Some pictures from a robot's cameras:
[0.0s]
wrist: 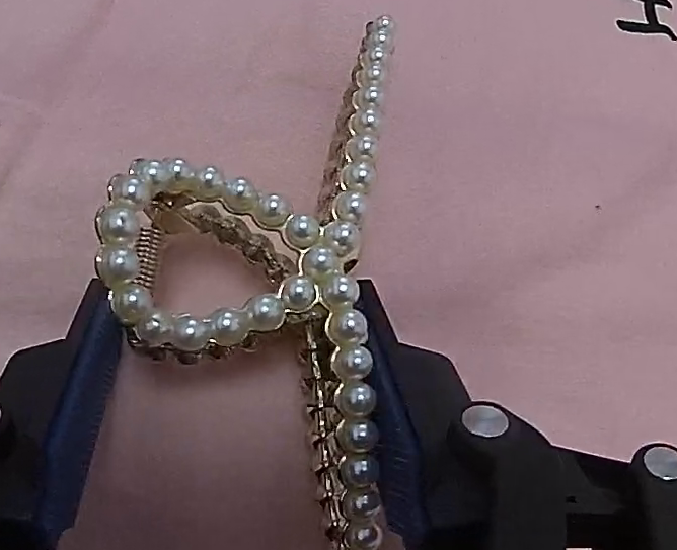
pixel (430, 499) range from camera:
0.077 m
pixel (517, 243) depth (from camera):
0.130 m
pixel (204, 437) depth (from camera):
0.113 m
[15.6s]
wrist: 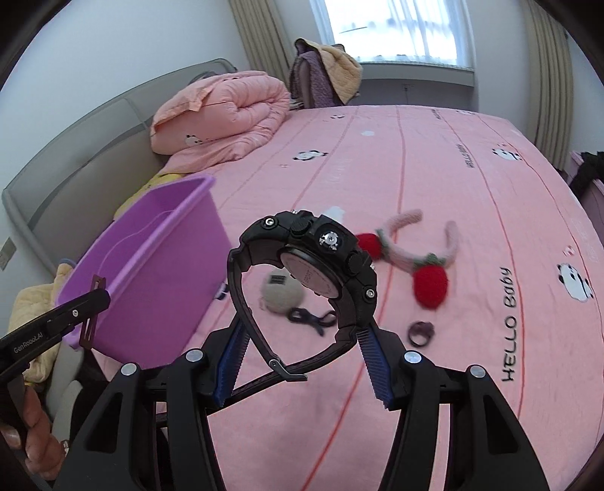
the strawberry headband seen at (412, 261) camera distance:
0.334 m
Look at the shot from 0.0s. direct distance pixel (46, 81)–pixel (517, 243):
0.111 m
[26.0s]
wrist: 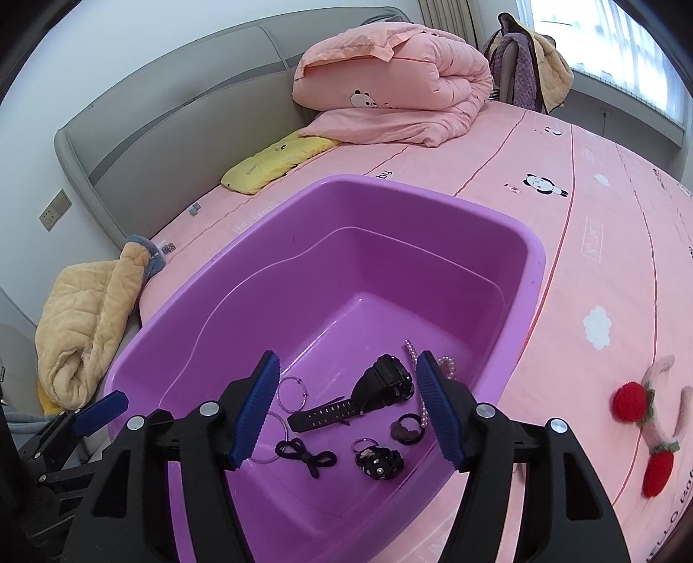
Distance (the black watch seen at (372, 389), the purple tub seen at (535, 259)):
0.189 m
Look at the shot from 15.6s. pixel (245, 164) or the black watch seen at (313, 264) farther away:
pixel (245, 164)
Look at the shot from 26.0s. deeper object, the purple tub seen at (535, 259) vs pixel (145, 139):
pixel (145, 139)
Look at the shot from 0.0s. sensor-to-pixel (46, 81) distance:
0.125 m
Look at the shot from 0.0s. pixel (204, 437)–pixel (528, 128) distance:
0.097 m
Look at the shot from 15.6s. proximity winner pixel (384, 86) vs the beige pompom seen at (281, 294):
the beige pompom seen at (281, 294)
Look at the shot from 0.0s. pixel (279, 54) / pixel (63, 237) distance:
0.063 m
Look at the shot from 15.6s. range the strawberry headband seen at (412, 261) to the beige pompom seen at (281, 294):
0.207 m
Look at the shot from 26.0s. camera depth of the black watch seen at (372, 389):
0.253 m
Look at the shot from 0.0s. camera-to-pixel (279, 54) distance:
0.134 m
